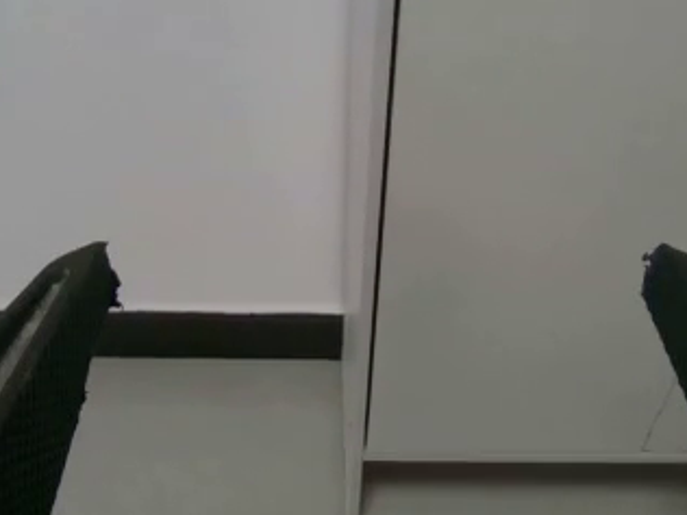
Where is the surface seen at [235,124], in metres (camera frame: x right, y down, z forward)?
(-0.091, -0.109, 0.585)

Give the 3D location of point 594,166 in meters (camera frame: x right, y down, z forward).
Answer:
(0.128, -0.046, 0.365)

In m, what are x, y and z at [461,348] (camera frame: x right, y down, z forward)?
(0.072, 0.057, 0.432)

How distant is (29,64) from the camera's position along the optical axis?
547 millimetres

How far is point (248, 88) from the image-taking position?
1.862 ft

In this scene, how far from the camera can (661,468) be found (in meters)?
0.612

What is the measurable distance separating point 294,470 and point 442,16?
1.402 feet

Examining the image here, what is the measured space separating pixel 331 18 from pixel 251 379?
1.128ft

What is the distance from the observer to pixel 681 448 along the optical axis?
1.666 ft

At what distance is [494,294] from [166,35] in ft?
1.063

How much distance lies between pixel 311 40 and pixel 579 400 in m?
0.330

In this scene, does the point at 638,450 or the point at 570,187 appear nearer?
the point at 570,187

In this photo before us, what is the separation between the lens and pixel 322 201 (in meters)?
0.627

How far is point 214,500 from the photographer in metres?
0.586

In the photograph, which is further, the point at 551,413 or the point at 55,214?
the point at 55,214

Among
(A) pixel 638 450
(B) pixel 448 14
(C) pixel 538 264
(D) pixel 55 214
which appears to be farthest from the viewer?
(D) pixel 55 214

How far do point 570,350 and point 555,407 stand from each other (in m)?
0.052

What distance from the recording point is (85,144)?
0.585 metres

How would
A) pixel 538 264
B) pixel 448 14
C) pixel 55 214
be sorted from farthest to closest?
pixel 55 214 → pixel 538 264 → pixel 448 14

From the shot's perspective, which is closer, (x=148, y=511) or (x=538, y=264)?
(x=538, y=264)

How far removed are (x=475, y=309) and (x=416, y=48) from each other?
0.162 m

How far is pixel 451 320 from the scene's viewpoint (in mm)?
419

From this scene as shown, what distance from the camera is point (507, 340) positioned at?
432 millimetres
